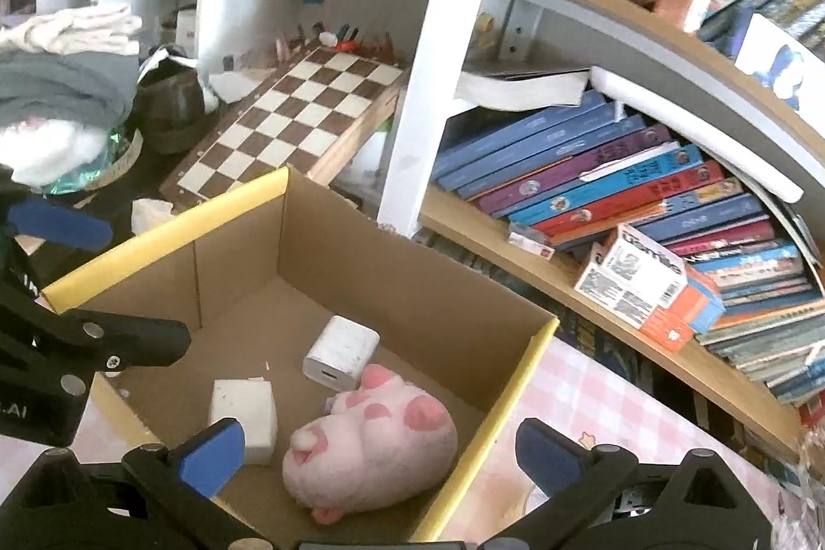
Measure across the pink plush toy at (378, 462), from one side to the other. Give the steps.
Real span ≈ 7.1 cm
Edge pixels: (330, 410), (410, 496)
Span in the image = √((410 − 330)² + (496 − 410)²) = 117 px
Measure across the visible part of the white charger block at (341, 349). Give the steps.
Real span ≈ 5.5 cm
Edge pixels: (325, 385), (355, 322)
Span in the image = √((355 − 325)² + (385 − 322)²) = 70 px
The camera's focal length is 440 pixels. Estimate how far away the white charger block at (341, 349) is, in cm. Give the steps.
Depth = focal length × real span ÷ span in the image = 440 × 5.5 ÷ 70 = 34.6 cm
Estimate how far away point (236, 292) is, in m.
0.362
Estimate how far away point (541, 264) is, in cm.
44.7
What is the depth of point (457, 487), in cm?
17.5
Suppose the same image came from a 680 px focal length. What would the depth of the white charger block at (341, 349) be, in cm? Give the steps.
Depth = focal length × real span ÷ span in the image = 680 × 5.5 ÷ 70 = 53.4 cm
